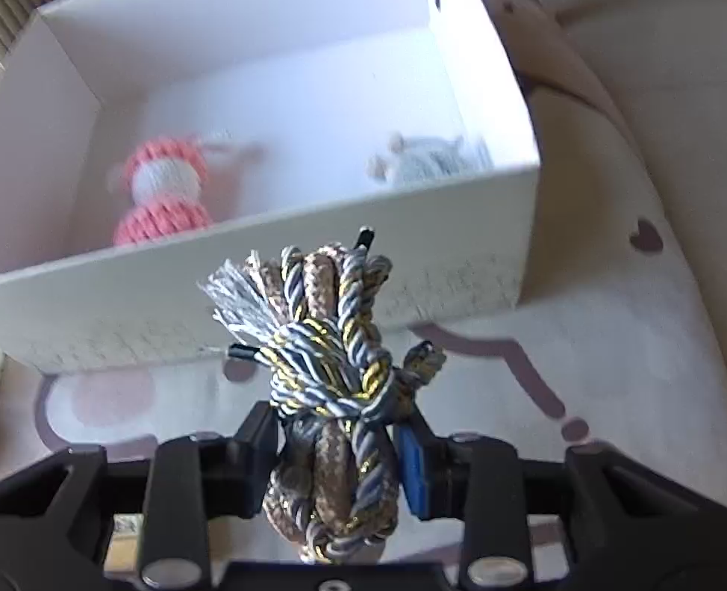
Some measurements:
How far away does the spot at pixel (x=59, y=149) sit from the point where this was shot? Report lengths in inches. Roughly is fine.
Answer: 15in.
How far away does the spot at pixel (x=17, y=419) sit from the point where this was shot? Report lengths in inches. Roughly is fine.
Answer: 12in.
How far away does the spot at pixel (x=448, y=418) sit from the point where this was shot? Report lengths in inches. Roughly is fine.
Answer: 11in.
How far away does the spot at pixel (x=562, y=332) sit from the point where this was shot? Report lengths in inches. Roughly is fine.
Answer: 11in.
